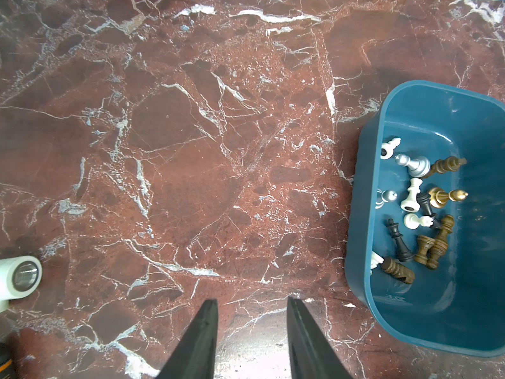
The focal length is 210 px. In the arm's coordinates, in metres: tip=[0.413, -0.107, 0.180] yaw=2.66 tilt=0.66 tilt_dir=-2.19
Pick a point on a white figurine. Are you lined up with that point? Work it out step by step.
White figurine: pixel (412, 221)
Going straight down, the gripper lands at: (237, 258)
Error right in the picture ≈ 0.216 m
Error up in the picture ≈ 0.040 m
Picture right, in the arm's axes = (cos(yaw), sin(yaw)) = (cos(2.66), sin(2.66)) = (-0.886, 0.463)
Picture up, in the arm's axes = (-sin(yaw), cos(yaw)) = (-0.463, -0.886)
Move = error right * picture right + error up * picture up = 0.216 * (-0.886, 0.463) + 0.040 * (-0.463, -0.886) = (-0.210, 0.065) m
New position = tip + move = (0.413, -0.107) + (-0.210, 0.065) = (0.203, -0.042) m
Distance to move = sqrt((-0.210)^2 + 0.065^2) = 0.220 m
Lined up (within 0.02 m)? 0.220 >= 0.02, so no
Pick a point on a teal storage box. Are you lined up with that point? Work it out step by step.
Teal storage box: pixel (461, 310)
Going straight down, the gripper lands at: (237, 258)
Error right in the picture ≈ 0.256 m
Error up in the picture ≈ -0.054 m
Picture right, in the arm's axes = (cos(yaw), sin(yaw)) = (cos(2.66), sin(2.66)) = (-0.886, 0.463)
Picture up, in the arm's axes = (-sin(yaw), cos(yaw)) = (-0.463, -0.886)
Move = error right * picture right + error up * picture up = 0.256 * (-0.886, 0.463) + (-0.054) * (-0.463, -0.886) = (-0.202, 0.166) m
New position = tip + move = (0.413, -0.107) + (-0.202, 0.166) = (0.211, 0.059) m
Distance to move = sqrt((-0.202)^2 + 0.166^2) = 0.261 m
Lined up (within 0.02 m)? 0.261 >= 0.02, so no
